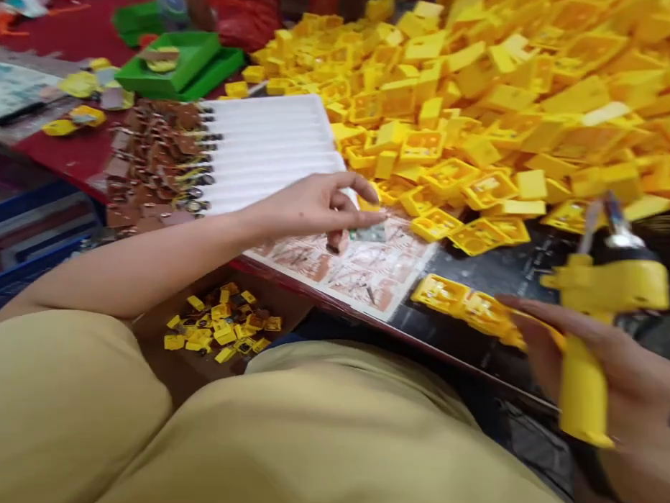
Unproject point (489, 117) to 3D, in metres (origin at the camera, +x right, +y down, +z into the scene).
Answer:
(0.199, -0.236, 0.346)

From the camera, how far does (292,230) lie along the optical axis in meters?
0.174

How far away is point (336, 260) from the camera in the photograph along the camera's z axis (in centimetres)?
31.0

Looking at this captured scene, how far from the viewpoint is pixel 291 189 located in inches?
6.81

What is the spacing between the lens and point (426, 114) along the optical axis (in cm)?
32.7

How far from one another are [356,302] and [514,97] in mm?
366

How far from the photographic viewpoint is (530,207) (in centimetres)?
31.4

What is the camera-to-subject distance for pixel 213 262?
18.9cm

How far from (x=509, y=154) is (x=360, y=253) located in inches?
10.06

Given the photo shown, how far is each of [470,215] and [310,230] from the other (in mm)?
269

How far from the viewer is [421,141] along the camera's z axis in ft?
1.031

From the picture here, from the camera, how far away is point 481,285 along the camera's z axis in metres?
0.312

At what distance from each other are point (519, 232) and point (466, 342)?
0.190 metres

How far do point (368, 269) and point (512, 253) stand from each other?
0.595 ft

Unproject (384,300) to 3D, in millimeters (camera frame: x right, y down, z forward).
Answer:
(57, 78, 290)

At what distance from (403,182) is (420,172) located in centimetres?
4.4

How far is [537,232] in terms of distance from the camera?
35.4 centimetres

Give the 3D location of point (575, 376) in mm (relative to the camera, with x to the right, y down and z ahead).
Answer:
(149, 105, 175)
